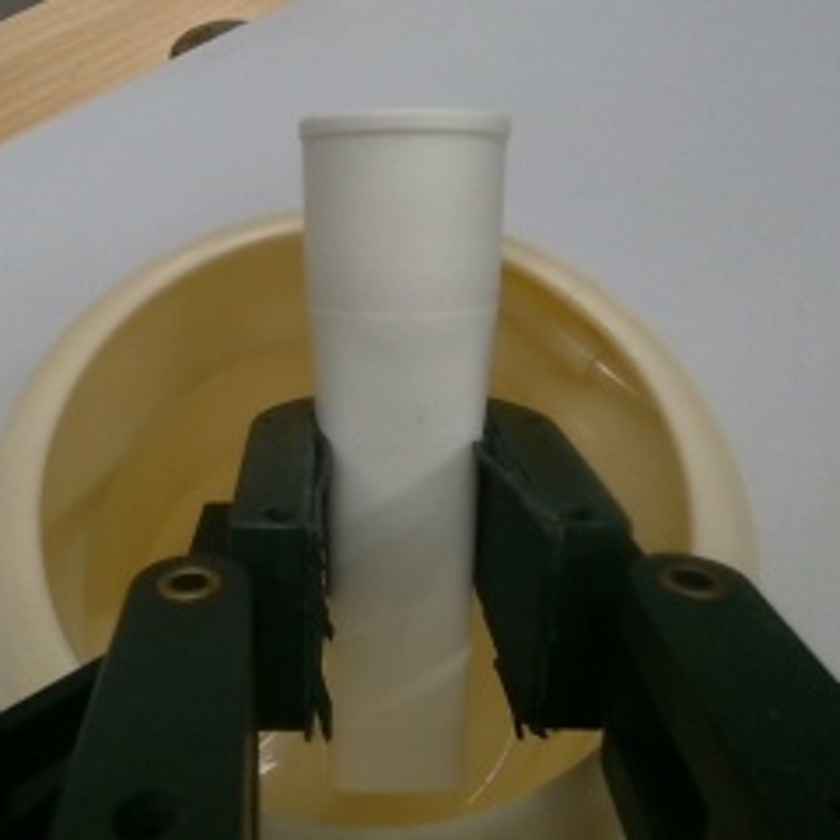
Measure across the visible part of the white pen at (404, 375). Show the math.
True span ≈ 8.0 cm
Opposite edges: (404, 113), (404, 789)
Apparent span = 789 − 113 = 676 px
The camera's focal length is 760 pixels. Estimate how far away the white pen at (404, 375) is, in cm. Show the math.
Distance = focal length × true span / apparent span = 760 × 8.0 / 676 = 9.0 cm
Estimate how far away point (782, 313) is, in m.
0.230
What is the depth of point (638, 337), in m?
0.102
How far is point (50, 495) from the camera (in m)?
0.094
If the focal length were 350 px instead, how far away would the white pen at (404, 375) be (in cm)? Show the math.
Distance = focal length × true span / apparent span = 350 × 8.0 / 676 = 4.1 cm
